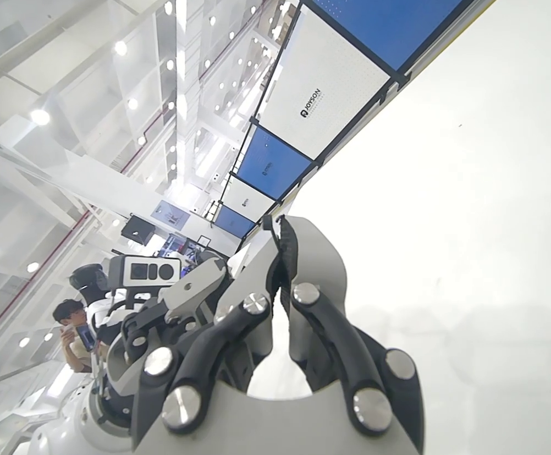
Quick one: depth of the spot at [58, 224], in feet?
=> ~19.0 ft
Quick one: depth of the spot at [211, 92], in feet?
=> ~21.1 ft
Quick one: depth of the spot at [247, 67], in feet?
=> ~22.0 ft
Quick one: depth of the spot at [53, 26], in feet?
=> ~14.4 ft
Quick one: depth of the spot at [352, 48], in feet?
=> ~7.3 ft
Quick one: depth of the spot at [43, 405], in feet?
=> ~17.6 ft
